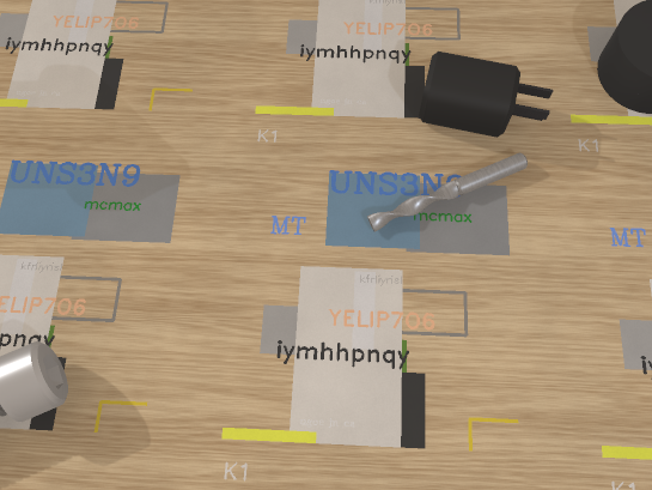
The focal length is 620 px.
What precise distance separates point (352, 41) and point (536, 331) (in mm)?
190

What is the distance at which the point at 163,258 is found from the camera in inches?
12.49

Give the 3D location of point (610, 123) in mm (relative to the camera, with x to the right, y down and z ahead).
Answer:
(153, -65, 336)

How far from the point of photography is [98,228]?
324 millimetres

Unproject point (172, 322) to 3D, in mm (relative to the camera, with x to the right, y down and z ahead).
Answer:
(-75, 38, 305)

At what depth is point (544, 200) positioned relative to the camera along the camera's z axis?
321mm

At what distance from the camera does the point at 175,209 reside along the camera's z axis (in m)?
0.327

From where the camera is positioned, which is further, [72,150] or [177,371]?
[72,150]

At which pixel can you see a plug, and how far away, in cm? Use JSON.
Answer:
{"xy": [475, 95], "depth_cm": 30.9}

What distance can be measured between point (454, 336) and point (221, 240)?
125 mm

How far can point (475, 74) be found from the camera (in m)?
0.313

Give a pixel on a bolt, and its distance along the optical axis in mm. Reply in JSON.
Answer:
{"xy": [11, 389], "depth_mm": 266}

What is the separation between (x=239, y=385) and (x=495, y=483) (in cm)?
12.4

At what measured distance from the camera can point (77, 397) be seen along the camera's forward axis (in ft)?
0.965

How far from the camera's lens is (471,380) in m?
0.291

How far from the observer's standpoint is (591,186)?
1.060ft

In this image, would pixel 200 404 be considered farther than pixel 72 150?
No

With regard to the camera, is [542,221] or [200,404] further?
[542,221]

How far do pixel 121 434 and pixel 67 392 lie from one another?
32 mm
